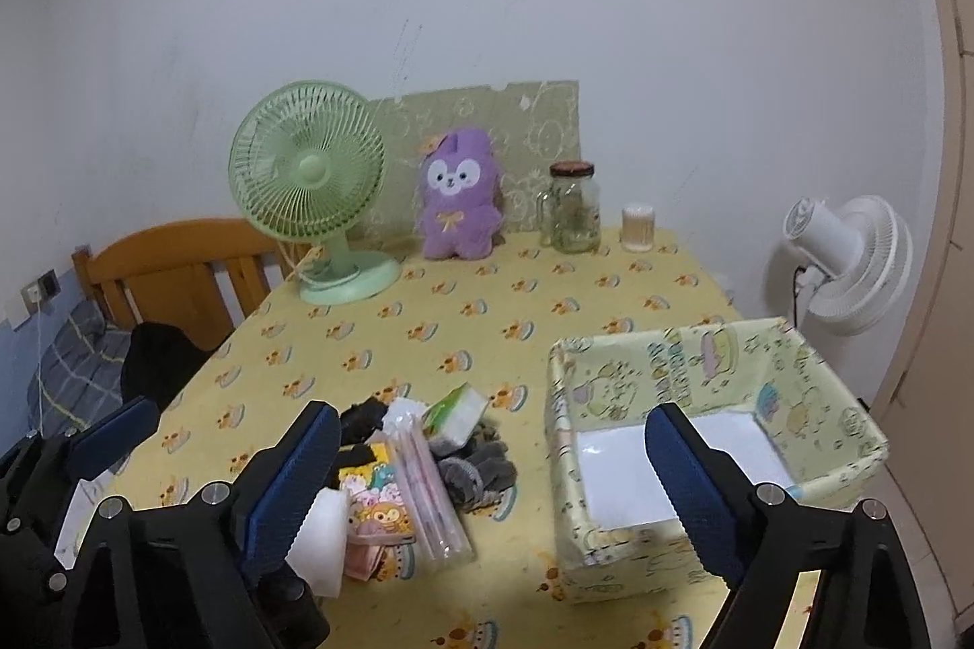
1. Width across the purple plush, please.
0.123 m
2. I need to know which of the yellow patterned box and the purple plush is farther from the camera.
the purple plush
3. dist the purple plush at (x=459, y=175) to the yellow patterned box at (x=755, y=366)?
0.519 m
